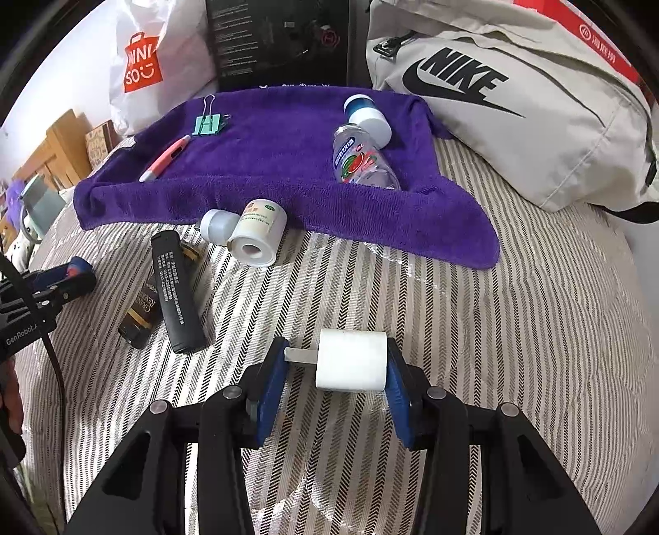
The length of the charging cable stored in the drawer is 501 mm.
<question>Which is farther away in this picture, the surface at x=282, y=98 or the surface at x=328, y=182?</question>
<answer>the surface at x=282, y=98</answer>
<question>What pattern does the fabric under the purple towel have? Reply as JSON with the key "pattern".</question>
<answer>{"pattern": "striped"}</answer>
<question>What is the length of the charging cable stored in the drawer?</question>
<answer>The charging cable stored in the drawer is 501 mm long.</answer>
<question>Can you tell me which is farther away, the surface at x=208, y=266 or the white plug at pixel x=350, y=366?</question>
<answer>the surface at x=208, y=266</answer>
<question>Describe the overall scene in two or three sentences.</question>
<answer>A purple towel lies on a striped fabric surface, with small bottles, a binder clip and other small items on and around it. A pale Nike bag sits at the upper right, and a white plastic bag stands at the upper left. In the foreground, a black gripper with blue pads is positioned around a white object.</answer>
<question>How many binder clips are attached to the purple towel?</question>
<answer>There is one binder clip on the towel.</answer>
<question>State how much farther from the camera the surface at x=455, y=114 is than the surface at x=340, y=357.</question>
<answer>roughly 98 mm</answer>
